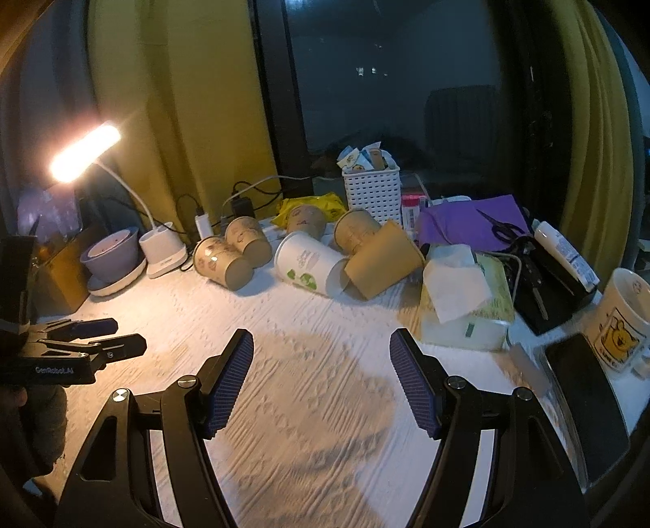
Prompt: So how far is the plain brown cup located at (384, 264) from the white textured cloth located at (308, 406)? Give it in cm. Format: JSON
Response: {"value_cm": 16.4}

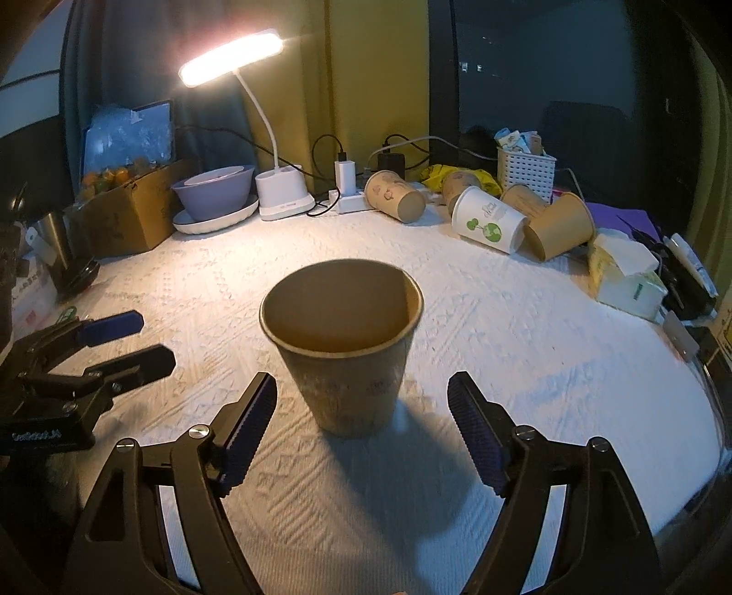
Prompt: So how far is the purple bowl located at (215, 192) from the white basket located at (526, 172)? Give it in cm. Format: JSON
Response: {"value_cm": 52.7}

